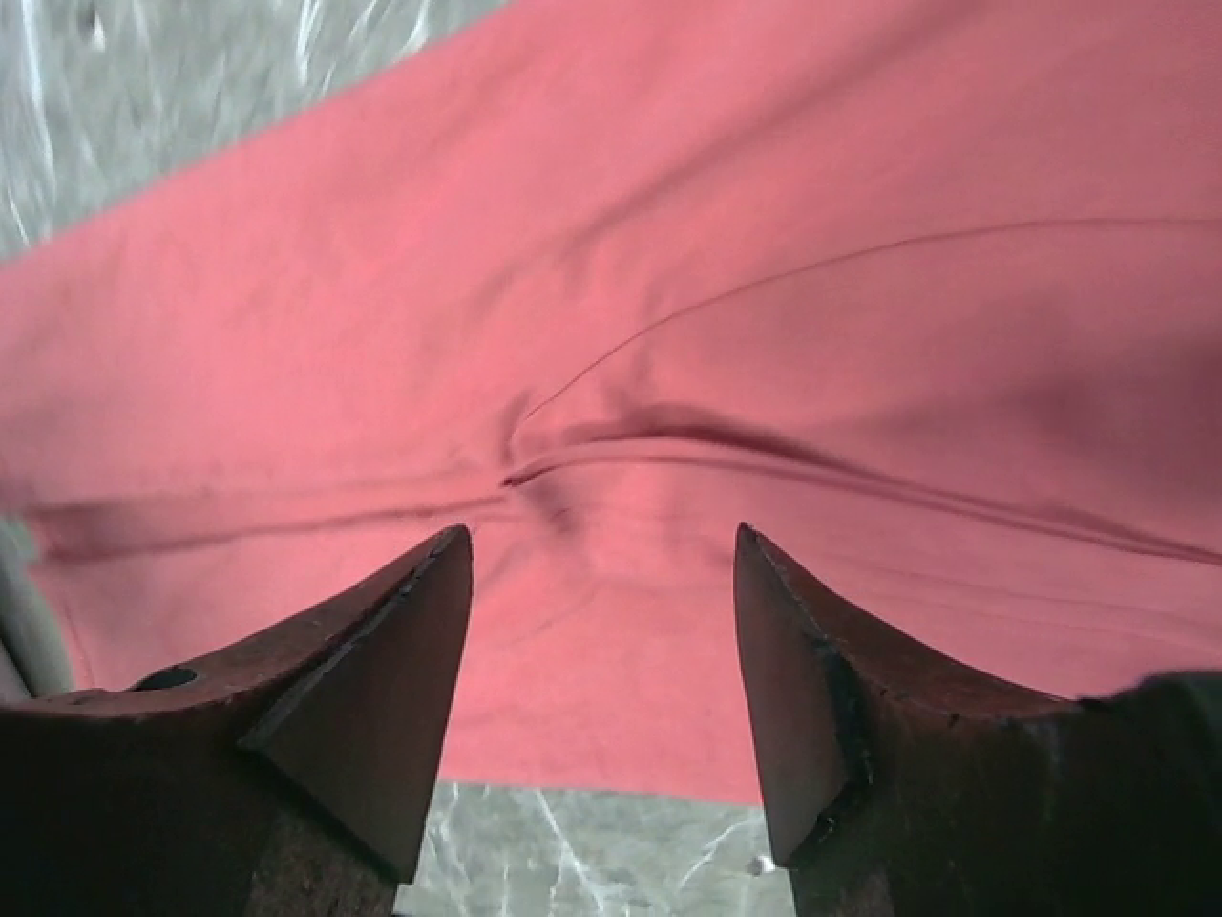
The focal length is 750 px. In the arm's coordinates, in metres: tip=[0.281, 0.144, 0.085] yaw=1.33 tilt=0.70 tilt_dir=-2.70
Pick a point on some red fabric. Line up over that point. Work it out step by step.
Red fabric: pixel (625, 277)
Going straight down, the gripper lands at: (733, 441)
Gap right in the image ≈ -0.034 m
Gap up in the image ≈ 0.043 m
Image right, in the arm's axes = (cos(yaw), sin(yaw)) = (cos(1.33), sin(1.33)) = (0.238, 0.971)
Image up, in the arm's axes = (-sin(yaw), cos(yaw)) = (-0.971, 0.238)
Move = gap right × image right + gap up × image up = -0.034 × (0.238, 0.971) + 0.043 × (-0.971, 0.238) = (-0.050, -0.023) m
Goal = tip + move = (0.281, 0.144) + (-0.050, -0.023) = (0.231, 0.121) m
Distance to move = √((-0.050)² + (-0.023)²) = 0.055 m
Lined up to begin with (within 0.02 m)? 0.055 ≥ 0.02, so no
